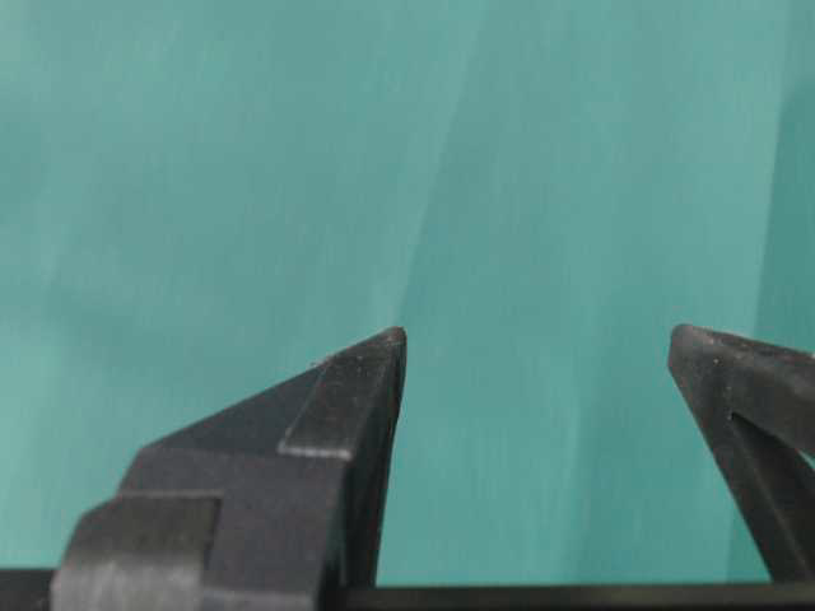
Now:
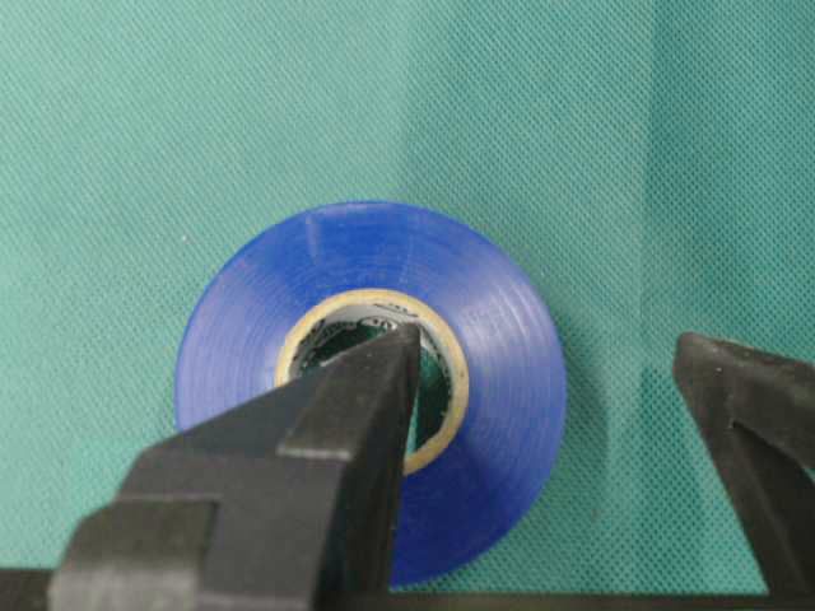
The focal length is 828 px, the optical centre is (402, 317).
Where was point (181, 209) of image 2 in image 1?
out of view
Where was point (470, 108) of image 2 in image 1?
out of view
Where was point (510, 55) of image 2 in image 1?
out of view
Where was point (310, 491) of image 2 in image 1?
on the gripper
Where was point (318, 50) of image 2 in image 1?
out of view
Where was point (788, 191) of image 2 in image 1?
out of view
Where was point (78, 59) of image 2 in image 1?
out of view
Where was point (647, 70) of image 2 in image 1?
out of view
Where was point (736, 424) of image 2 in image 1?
on the gripper
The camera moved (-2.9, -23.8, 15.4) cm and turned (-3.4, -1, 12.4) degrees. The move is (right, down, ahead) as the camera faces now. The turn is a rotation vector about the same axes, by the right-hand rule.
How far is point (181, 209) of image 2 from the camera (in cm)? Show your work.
Match in image 1: out of view, so can't triangulate
Estimated depth ≈ 17.7 cm
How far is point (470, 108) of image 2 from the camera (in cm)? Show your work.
Match in image 1: out of view, so can't triangulate
Estimated depth ≈ 18.7 cm
